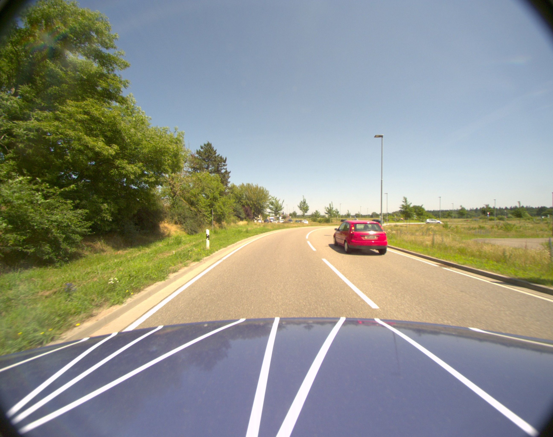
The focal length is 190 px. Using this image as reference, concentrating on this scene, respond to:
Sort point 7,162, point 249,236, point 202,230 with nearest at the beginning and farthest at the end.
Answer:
point 7,162, point 249,236, point 202,230

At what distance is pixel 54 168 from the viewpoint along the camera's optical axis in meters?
7.16

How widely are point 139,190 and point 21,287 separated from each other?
547cm

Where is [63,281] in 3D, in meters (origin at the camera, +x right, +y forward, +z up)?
(-6.28, 5.70, -1.78)

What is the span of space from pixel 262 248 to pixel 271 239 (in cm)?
484

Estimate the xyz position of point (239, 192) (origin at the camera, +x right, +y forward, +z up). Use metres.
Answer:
(-11.62, 59.50, 8.64)

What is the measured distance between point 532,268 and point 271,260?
27.9 ft

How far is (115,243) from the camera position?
33.5 ft

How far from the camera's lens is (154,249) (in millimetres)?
10967

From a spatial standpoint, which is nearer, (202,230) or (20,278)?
(20,278)

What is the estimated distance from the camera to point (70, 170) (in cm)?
874

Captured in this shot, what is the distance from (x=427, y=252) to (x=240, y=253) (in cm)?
922

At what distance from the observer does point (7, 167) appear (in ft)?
23.7

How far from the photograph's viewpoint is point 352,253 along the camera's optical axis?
23.9 feet

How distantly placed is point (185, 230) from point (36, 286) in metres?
12.2

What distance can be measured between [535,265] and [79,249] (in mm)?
17083

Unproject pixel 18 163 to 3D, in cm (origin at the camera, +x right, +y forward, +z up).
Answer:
(-1142, 856, 252)

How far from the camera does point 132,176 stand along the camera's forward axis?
8692mm

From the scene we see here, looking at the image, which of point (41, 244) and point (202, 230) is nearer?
point (41, 244)

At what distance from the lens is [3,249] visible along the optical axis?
598 centimetres

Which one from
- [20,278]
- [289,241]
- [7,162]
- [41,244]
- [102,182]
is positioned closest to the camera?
[20,278]

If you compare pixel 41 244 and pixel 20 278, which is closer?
pixel 20 278

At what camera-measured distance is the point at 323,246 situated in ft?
39.3
